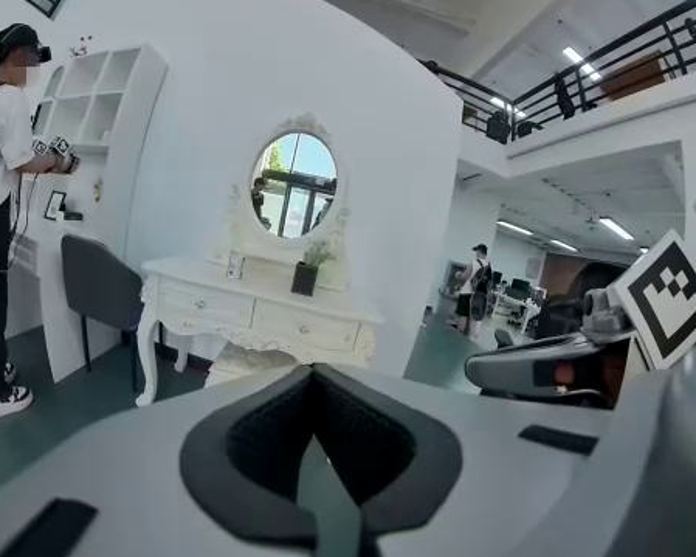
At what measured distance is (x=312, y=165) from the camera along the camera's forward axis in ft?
3.730

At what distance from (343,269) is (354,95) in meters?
0.958

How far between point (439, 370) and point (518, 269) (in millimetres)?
4504

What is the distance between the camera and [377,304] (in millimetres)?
1334

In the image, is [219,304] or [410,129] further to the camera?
[410,129]

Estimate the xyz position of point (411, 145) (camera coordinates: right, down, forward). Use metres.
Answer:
(0.380, -0.735, 1.195)

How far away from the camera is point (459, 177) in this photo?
3.682 m

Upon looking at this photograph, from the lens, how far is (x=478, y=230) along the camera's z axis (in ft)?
14.045

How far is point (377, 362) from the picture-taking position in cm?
141.6

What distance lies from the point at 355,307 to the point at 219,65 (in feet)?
5.080

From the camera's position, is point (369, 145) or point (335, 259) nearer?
point (335, 259)

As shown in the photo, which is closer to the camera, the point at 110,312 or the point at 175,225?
the point at 110,312

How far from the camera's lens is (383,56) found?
104.6 cm

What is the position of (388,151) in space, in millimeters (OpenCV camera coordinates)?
(238, -684, 1175)

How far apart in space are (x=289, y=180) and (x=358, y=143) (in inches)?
16.82

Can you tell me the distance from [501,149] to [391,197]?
294.8 cm

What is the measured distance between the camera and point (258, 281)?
936 mm

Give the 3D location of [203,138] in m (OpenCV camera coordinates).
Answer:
(-0.778, -0.769, 0.994)

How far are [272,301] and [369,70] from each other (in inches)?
53.44

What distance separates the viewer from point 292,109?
1.034m

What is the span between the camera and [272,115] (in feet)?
3.365
